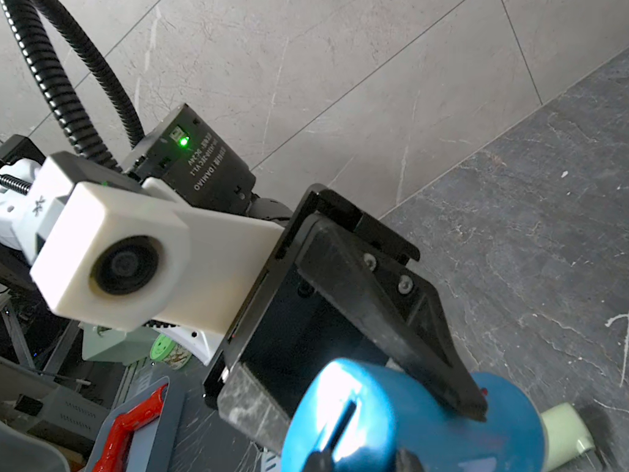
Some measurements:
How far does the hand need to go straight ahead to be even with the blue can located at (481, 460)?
20 mm

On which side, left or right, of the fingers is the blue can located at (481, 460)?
right

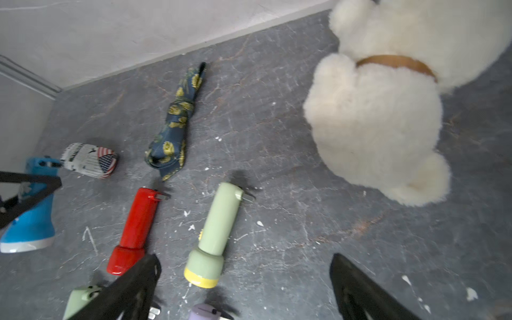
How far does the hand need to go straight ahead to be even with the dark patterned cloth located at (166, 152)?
210 mm

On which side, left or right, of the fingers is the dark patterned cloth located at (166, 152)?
left

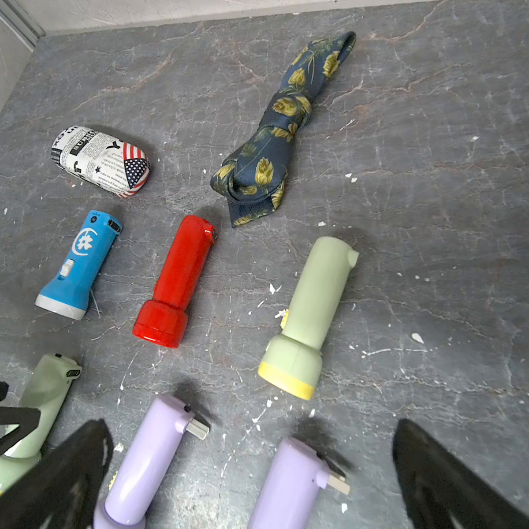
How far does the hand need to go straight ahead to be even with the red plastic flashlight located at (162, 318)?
152 mm

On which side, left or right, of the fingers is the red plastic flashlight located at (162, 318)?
left

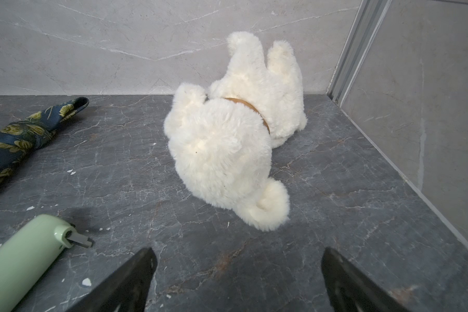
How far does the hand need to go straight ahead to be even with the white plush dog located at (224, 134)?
82 mm

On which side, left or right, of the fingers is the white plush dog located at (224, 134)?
left

